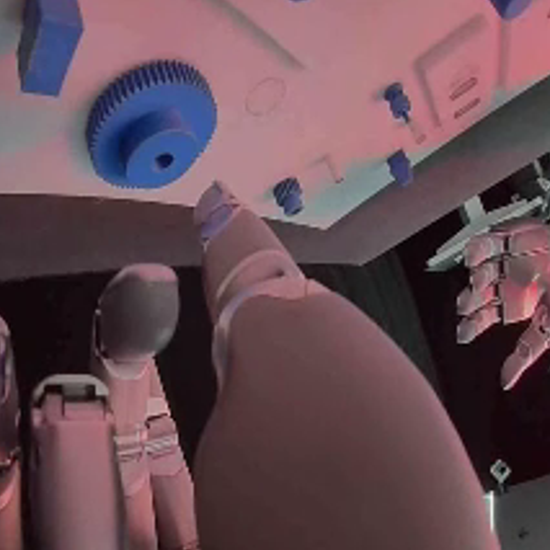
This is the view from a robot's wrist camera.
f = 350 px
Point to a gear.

(x=148, y=125)

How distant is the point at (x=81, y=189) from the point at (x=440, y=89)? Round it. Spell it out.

Ten inches.

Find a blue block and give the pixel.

(x=50, y=29)

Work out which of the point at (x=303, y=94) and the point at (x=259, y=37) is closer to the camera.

The point at (x=259, y=37).

